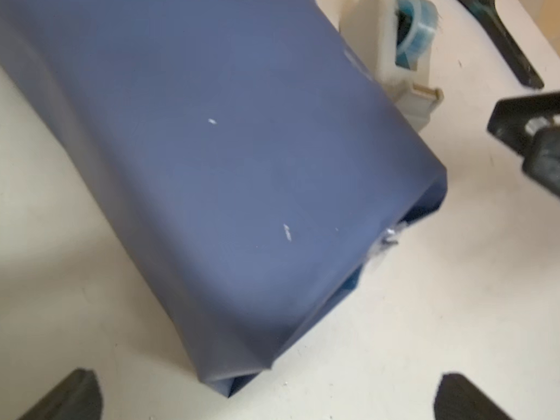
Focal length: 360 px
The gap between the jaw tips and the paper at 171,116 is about nine centimetres.
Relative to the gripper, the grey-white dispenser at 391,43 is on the right.
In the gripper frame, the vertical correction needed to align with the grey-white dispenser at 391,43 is five centimetres up.
